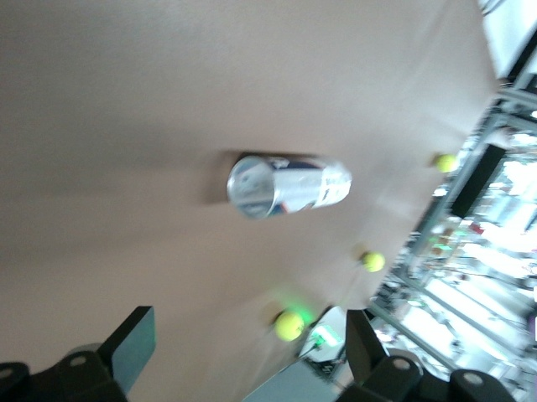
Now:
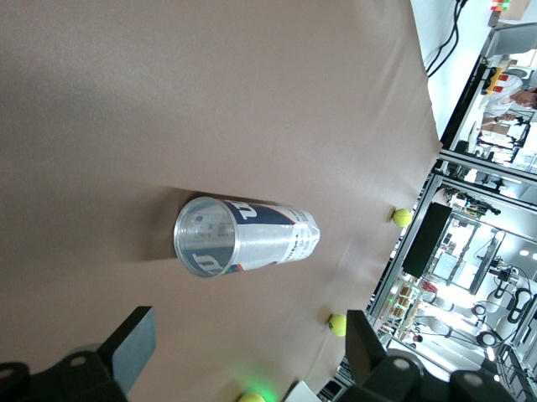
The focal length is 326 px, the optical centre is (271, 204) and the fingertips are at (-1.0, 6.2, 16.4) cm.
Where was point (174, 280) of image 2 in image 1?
[228, 220]
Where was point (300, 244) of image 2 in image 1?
[332, 191]
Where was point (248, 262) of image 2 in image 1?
[287, 206]
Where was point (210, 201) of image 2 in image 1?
[254, 159]
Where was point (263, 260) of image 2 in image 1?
[298, 205]
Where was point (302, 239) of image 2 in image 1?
[332, 188]
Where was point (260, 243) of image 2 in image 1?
[295, 192]
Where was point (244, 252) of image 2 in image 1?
[282, 199]
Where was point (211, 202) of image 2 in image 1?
[256, 160]
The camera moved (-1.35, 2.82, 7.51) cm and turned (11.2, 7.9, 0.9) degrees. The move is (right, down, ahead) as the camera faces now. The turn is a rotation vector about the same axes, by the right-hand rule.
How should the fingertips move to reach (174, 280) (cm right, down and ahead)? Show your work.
Match in image 1: (228, 220)
Lens distortion: small
With the camera's turn undone = (228, 220) rotated by (-11.2, -7.9, -0.9) degrees = (180, 288)
Parallax in y = 288 - 280 = 8 px, too small to triangulate
Depth by eye: about 35.3 cm
Right of the camera = (x - centre x) * depth / focal length = (174 - 271) * 35.3 / 326 = -10.5 cm
Down from the camera = (y - centre y) * depth / focal length = (280 - 204) * 35.3 / 326 = 8.2 cm
Offset = (right, down, depth) - fingertips = (-10.5, 8.2, 35.3) - (-1.0, 6.2, 16.4) = (-9.5, 2.0, 18.9) cm
Would the fingertips close on that exact spot? no
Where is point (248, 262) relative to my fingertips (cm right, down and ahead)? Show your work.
Match in image 1: (287, 206)
Lens distortion: small
With the camera's turn undone = (287, 206) rotated by (-11.2, -7.9, -0.9) degrees = (242, 271)
Parallax in y = 271 - 262 = 9 px, too small to triangulate
Depth by eye: about 33.2 cm
Right of the camera = (x - centre x) * depth / focal length = (248 - 271) * 33.2 / 326 = -2.3 cm
Down from the camera = (y - centre y) * depth / focal length = (262 - 204) * 33.2 / 326 = 5.9 cm
Offset = (right, down, depth) - fingertips = (-2.3, 5.9, 33.2) - (-1.0, 6.2, 16.4) = (-1.3, -0.3, 16.8) cm
Would the fingertips close on that exact spot? no
